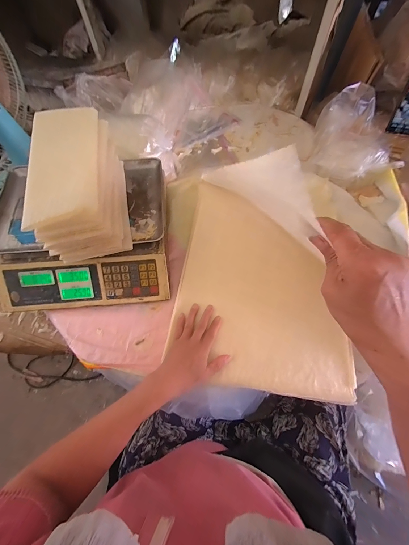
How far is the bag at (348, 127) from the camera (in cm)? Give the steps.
Edges: (347, 86), (347, 185)
Real size ≈ 26.8 cm
Size in the image = 185 − 86 = 99 px
Focal length ≈ 230 px
Distance from the camera = focal length × real size ÷ size in the image = 230 × 26.8 ÷ 99 = 62.3 cm
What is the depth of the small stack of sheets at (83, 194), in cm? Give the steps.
Edges: (77, 107), (77, 262)
Real size ≈ 28.6 cm
Size in the image = 262 − 107 = 155 px
Distance from the camera = focal length × real size ÷ size in the image = 230 × 28.6 ÷ 155 = 42.4 cm
